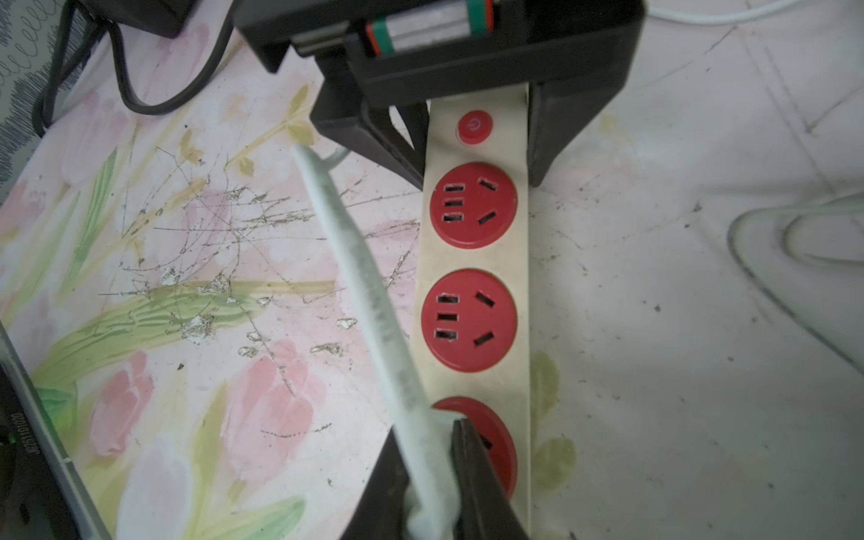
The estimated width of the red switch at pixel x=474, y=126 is 1.6 cm.
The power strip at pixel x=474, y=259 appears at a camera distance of 12.1 cm.
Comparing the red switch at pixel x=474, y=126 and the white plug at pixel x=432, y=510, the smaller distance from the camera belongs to the white plug.
